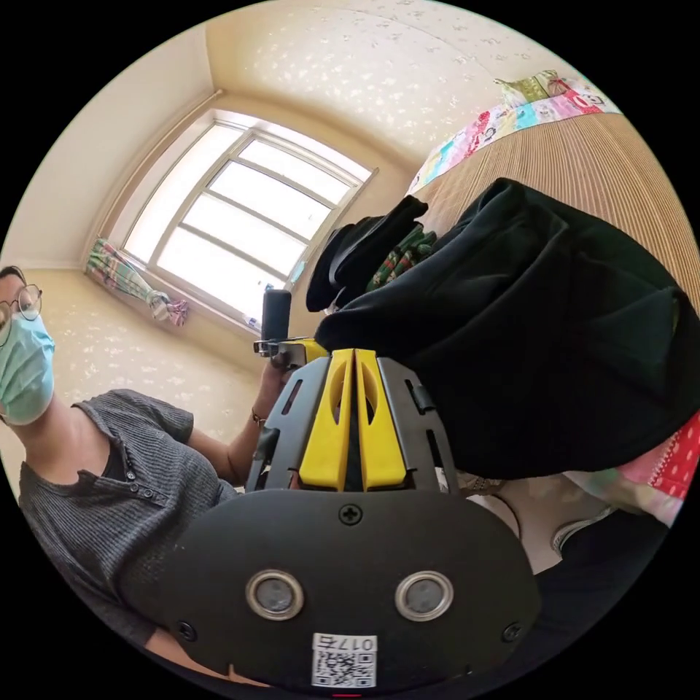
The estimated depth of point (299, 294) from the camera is 194 centimetres.
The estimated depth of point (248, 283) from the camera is 191 centimetres.
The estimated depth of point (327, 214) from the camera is 195 centimetres.
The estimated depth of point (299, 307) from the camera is 197 centimetres.
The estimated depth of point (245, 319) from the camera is 189 centimetres.
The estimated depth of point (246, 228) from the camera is 178 centimetres.
